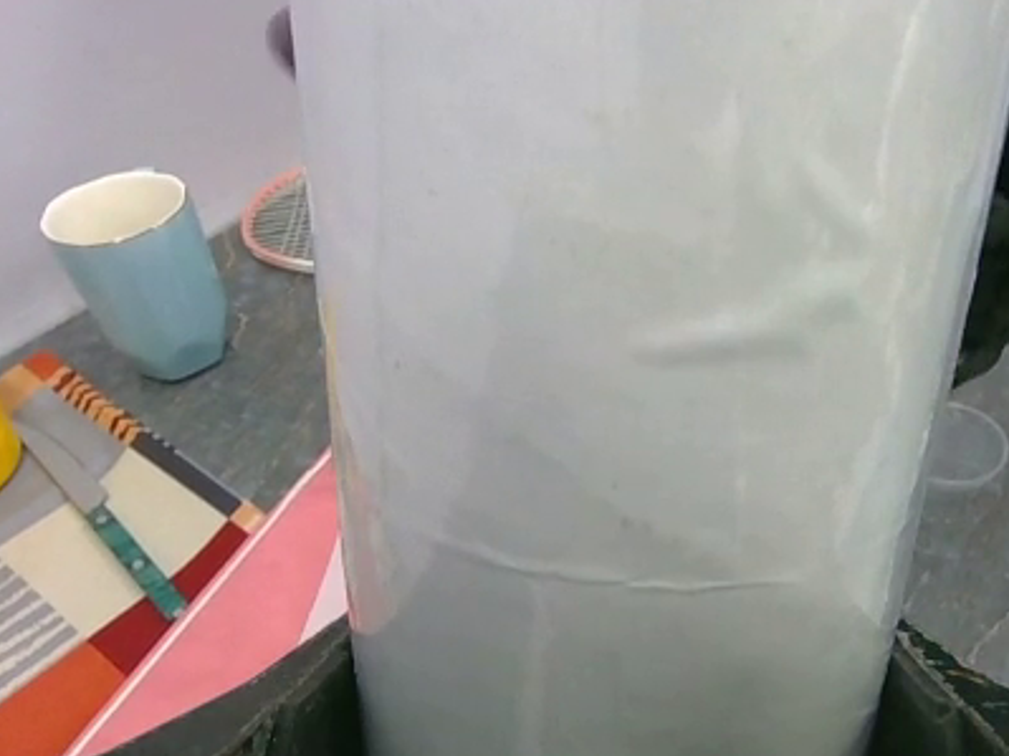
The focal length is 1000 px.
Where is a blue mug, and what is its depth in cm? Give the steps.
Pixel: (127, 238)
Edges: (102, 179), (179, 377)
Size in the image = √((179 - 102)² + (377 - 179)²) = 212 px
True size ≈ 12.5 cm
Distance = focal length × true size / size in the image = 1000 × 12.5 / 212 = 59.0 cm
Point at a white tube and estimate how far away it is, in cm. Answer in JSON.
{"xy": [656, 142], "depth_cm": 7.2}
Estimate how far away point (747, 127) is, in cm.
7.2
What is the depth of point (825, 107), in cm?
7.3
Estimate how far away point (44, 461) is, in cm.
58.4
